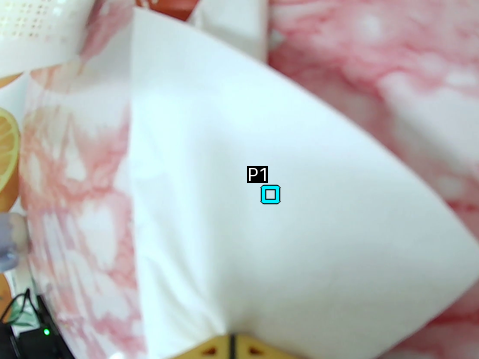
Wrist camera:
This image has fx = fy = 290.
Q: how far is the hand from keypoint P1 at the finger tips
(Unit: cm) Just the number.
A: 5.6
